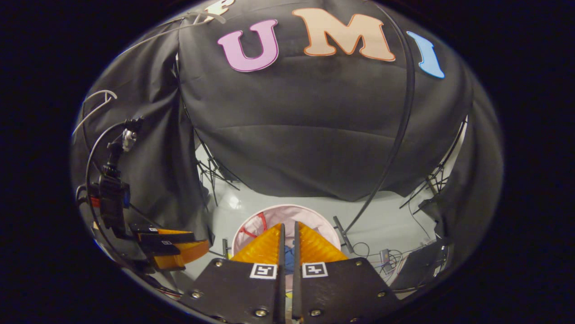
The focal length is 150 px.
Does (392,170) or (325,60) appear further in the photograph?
(392,170)

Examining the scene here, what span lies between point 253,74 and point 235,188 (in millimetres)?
1024

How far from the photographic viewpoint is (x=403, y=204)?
0.866 metres

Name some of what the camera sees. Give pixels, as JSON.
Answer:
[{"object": "blue clothes", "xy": [290, 261]}, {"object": "thin black pole", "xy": [398, 135]}, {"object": "hamper", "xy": [269, 212]}]

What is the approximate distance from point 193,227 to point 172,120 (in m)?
0.830

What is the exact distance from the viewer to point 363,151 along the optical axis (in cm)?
60.0

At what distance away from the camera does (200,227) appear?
0.860 metres

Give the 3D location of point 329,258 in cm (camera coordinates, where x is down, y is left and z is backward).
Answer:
(7.4, -2.9, -7.4)

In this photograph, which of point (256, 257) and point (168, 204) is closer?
point (256, 257)

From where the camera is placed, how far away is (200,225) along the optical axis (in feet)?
2.820

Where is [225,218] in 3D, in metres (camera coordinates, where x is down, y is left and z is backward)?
(0.518, 0.514, -1.021)

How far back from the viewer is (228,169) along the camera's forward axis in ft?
3.096

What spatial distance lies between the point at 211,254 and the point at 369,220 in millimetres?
1256

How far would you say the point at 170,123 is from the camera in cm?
55.3

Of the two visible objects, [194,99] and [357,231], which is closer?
[194,99]

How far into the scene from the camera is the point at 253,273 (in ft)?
0.178

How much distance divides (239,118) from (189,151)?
417 mm

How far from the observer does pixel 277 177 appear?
2.876ft
